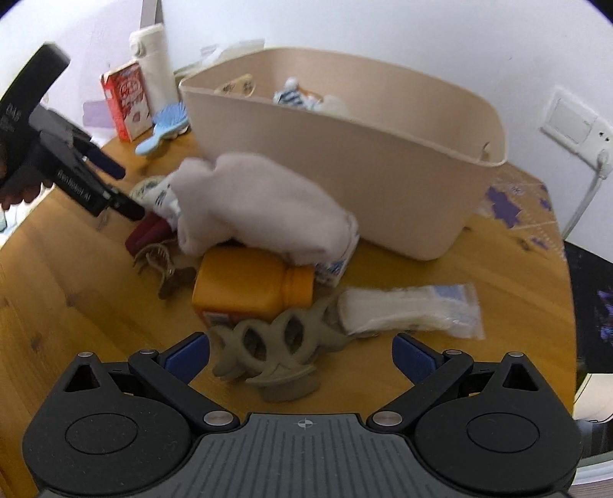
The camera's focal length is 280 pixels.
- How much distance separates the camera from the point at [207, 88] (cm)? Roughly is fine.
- approximately 27 centimetres
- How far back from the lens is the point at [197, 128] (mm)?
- approximately 245 millimetres
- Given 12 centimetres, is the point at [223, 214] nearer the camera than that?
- no
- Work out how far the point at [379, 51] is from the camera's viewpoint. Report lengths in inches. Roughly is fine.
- approximately 15 inches
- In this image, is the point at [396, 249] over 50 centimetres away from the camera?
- no
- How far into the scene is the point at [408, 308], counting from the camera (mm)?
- approximately 202 millimetres
